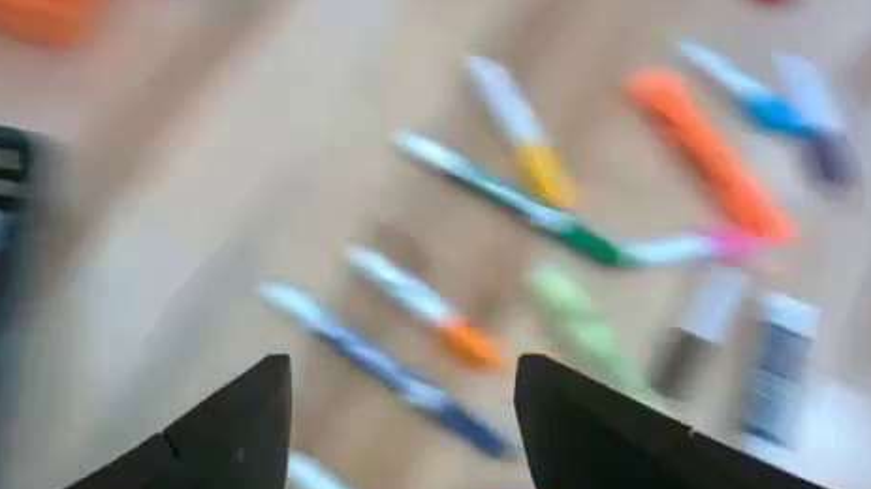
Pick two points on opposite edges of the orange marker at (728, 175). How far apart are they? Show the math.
Real size ≈ 13.0 cm
Edge pixels: (643, 72), (781, 239)
Size in the image = √((781 - 643)² + (239 - 72)²) = 217 px
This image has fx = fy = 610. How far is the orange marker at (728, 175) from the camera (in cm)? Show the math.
Distance = focal length × real size / size in the image = 610 × 13.0 / 217 = 36.5 cm
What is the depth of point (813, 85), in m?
0.393
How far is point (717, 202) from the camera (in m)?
0.355
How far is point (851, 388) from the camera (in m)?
0.364
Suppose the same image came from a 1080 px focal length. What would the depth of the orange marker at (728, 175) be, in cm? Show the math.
Distance = focal length × real size / size in the image = 1080 × 13.0 / 217 = 64.7 cm
